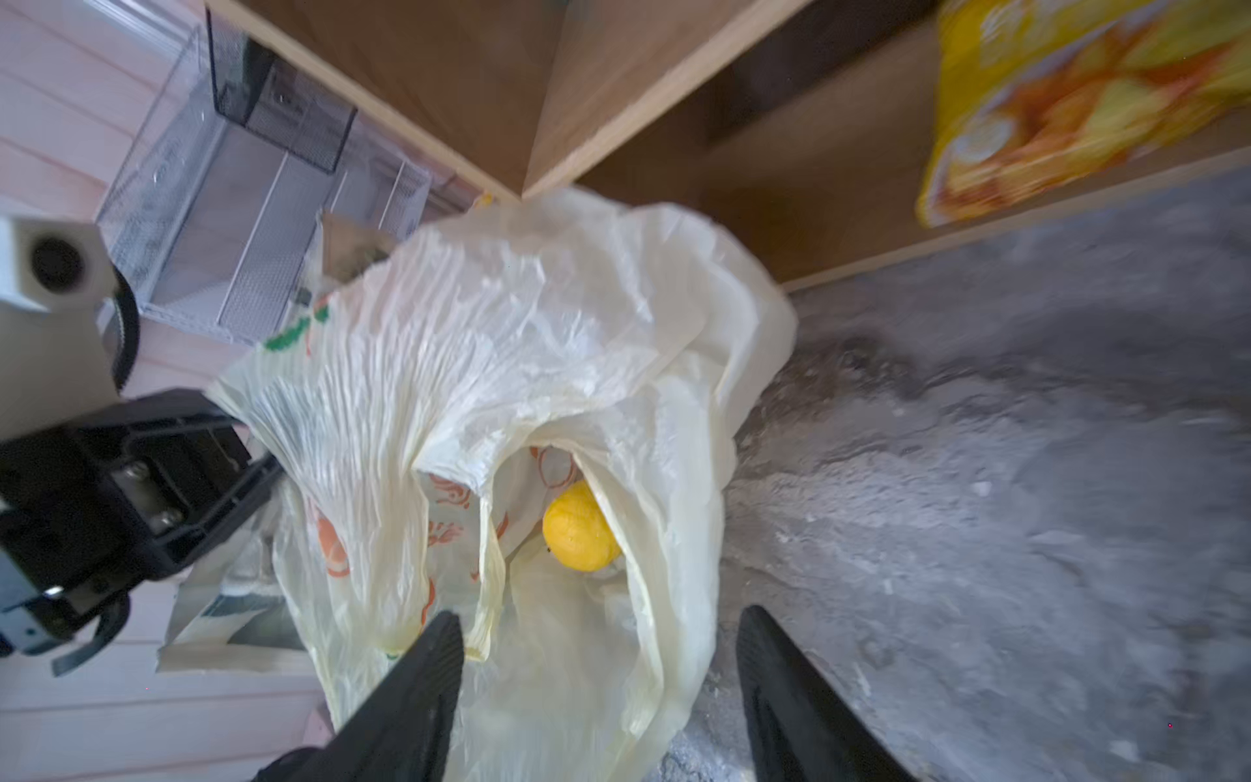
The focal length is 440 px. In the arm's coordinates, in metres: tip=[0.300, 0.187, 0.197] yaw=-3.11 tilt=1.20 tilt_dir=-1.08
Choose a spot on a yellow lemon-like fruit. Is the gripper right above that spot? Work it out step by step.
Yellow lemon-like fruit: pixel (580, 539)
Where the gripper would land: (894, 639)
Gap right in the picture ≈ -0.136 m
Gap up in the picture ≈ 0.053 m
Picture right, in the arm's axes = (cos(yaw), sin(yaw)) = (cos(-3.11), sin(-3.11)) = (-1.000, -0.032)
Picture up, in the arm's axes = (-sin(yaw), cos(yaw)) = (0.032, -1.000)
Move = gap right × picture right + gap up × picture up = -0.136 × (-1.000, -0.032) + 0.053 × (0.032, -1.000) = (0.138, -0.049) m
Target = tip + move = (0.300, 0.187) + (0.138, -0.049) = (0.438, 0.138) m
Length of the move = √(0.138² + (-0.049)²) = 0.146 m
Lined up (within 0.02 m)? 0.146 ≥ 0.02, so no
